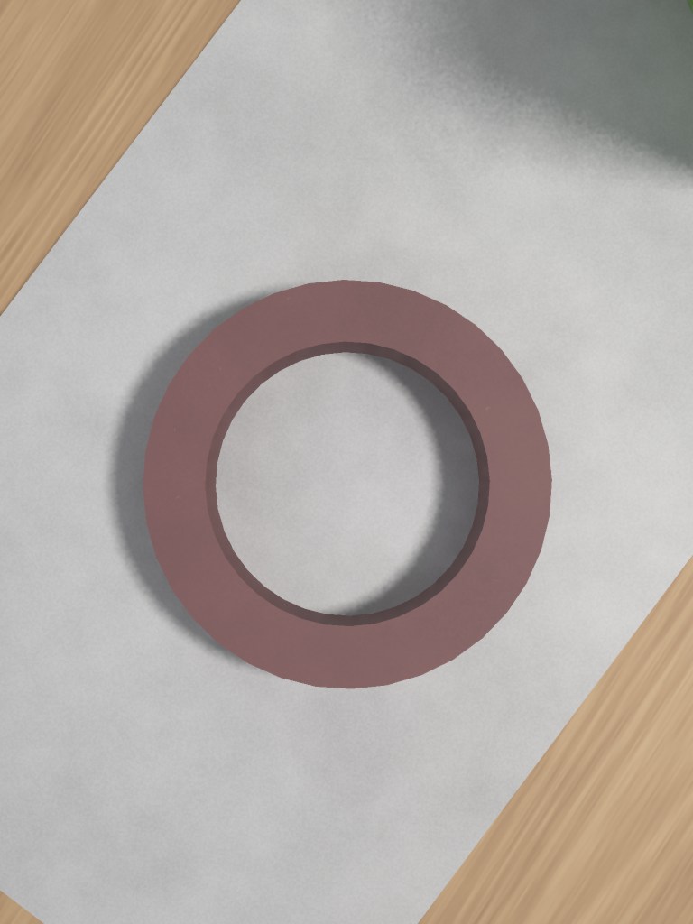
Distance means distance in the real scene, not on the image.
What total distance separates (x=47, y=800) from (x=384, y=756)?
9.8 centimetres

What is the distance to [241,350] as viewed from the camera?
0.298 meters

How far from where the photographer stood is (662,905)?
32.0cm

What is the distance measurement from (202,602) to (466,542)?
0.251ft

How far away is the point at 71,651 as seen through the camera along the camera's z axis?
0.320 m

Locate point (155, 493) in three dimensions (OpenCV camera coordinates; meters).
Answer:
(-0.051, 0.008, 0.297)

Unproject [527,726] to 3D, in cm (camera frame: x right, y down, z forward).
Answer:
(5.2, 7.6, 32.0)

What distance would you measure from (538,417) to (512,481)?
19 mm

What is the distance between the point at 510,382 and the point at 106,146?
0.137 meters

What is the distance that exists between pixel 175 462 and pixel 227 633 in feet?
0.157

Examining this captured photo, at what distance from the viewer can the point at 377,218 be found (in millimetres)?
323

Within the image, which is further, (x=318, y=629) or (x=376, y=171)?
(x=376, y=171)

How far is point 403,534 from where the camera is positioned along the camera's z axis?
1.053 ft

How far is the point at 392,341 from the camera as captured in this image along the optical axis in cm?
29.8

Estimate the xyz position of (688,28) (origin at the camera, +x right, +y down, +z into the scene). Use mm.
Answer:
(100, -126, 324)

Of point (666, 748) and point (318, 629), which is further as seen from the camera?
point (666, 748)

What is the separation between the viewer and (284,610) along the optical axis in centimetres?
29.8

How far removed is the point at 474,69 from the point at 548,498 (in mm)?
128

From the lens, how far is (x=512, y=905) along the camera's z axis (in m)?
0.320

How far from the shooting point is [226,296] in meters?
0.322
